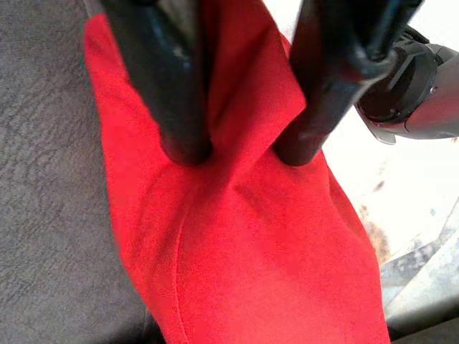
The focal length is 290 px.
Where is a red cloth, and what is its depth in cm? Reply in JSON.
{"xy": [246, 247], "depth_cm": 8.0}
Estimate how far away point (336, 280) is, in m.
0.10
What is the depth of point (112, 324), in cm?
16.5
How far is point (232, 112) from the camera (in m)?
0.07
